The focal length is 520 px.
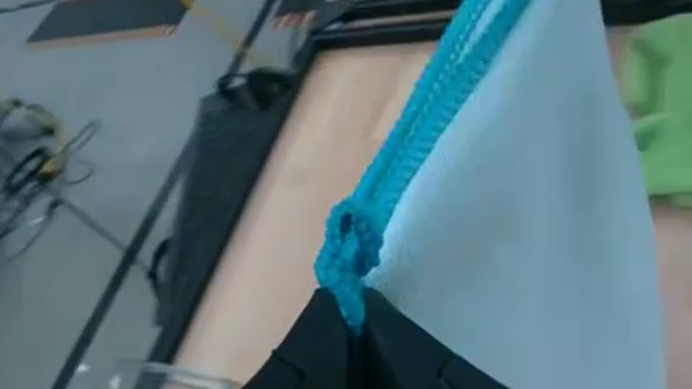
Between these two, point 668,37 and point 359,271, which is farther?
point 668,37

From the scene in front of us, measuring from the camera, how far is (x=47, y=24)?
3.444m

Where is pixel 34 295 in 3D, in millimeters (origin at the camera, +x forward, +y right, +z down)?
(1956, -1257, 405)

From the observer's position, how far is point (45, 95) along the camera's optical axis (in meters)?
2.882

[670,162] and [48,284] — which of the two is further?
[48,284]

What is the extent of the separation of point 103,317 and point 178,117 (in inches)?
37.75

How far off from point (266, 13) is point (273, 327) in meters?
2.244

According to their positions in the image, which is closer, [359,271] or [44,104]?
[359,271]

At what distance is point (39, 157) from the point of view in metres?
2.481

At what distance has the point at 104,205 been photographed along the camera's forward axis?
6.973ft

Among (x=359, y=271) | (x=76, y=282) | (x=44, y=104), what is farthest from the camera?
(x=44, y=104)

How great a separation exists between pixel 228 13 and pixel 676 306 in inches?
101.39

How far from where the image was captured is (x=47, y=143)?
2.575 m

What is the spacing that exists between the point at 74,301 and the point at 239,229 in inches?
63.09

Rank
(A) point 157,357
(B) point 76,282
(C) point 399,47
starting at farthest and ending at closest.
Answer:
(B) point 76,282, (C) point 399,47, (A) point 157,357

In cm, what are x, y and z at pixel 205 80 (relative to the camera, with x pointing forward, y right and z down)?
(237.2, -65.1, -52.2)

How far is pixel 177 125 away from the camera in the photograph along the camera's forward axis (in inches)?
89.18

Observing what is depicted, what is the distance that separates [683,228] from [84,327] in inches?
73.32

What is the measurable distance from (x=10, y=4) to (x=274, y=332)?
4.562 meters

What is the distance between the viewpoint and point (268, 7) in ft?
8.231

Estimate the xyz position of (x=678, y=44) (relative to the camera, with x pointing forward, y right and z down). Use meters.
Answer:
(0.520, 0.309, -0.140)

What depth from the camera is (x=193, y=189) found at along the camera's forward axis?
0.643m

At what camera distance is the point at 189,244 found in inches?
23.10
